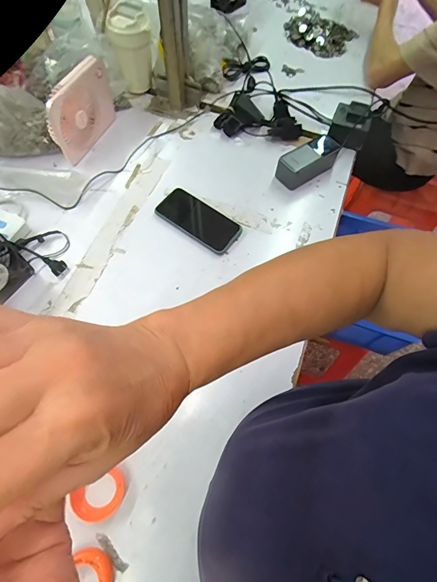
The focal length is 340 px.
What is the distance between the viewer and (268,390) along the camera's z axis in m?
0.522

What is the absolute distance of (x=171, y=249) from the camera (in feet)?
2.020

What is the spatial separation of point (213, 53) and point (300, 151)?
324mm

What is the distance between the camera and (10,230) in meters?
0.600

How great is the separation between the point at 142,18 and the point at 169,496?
0.856 meters

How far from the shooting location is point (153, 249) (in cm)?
61.5

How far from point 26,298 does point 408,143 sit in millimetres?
1010

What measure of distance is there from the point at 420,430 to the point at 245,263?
0.450 meters

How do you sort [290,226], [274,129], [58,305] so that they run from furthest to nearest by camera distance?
1. [274,129]
2. [290,226]
3. [58,305]

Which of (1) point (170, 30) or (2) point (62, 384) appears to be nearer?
(2) point (62, 384)

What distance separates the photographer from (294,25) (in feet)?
2.844

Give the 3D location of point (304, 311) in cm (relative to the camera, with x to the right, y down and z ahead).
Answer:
(6.2, 1.5, 24.5)

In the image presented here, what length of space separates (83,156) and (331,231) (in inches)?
20.77

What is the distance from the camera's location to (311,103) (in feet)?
2.479

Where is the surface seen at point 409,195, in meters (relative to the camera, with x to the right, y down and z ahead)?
(0.616, -0.309, 1.102)

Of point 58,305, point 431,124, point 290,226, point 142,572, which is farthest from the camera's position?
point 431,124

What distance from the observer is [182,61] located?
691mm

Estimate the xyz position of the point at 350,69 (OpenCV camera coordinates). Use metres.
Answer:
(0.321, -0.539, 0.831)

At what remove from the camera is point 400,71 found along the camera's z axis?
78.5 centimetres

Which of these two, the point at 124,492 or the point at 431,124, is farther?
the point at 431,124

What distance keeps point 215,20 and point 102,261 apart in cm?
65.2

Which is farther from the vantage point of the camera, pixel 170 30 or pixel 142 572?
pixel 170 30

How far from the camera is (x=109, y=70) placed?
72.5 cm
